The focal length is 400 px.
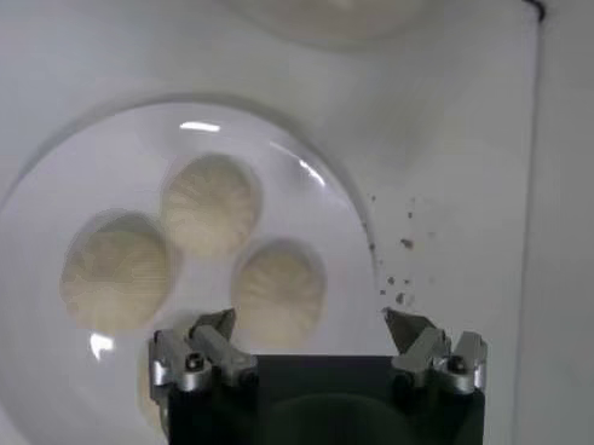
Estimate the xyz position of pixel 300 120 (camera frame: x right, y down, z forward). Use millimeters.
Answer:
(3, -96, 371)

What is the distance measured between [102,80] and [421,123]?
0.299m

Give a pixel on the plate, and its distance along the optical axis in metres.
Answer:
[61, 183], 0.305 metres

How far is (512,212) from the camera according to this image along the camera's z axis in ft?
1.362

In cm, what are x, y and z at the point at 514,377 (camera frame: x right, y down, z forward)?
(22.3, 15.9, 40.5)

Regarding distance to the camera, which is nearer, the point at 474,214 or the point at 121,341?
the point at 121,341

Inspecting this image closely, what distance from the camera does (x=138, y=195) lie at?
1.078 feet

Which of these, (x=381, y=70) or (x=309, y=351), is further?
(x=381, y=70)

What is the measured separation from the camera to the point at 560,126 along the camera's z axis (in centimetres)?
42.6

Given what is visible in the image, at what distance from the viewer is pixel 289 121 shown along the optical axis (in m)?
0.369

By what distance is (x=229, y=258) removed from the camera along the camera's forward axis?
1.133ft

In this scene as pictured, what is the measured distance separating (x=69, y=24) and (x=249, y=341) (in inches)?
12.21

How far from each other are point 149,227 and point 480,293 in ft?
1.073

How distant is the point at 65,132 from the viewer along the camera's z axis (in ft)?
1.064

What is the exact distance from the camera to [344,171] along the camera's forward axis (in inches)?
14.92

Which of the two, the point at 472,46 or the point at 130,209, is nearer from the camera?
the point at 130,209

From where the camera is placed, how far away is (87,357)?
315 millimetres

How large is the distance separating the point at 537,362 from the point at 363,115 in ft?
1.019
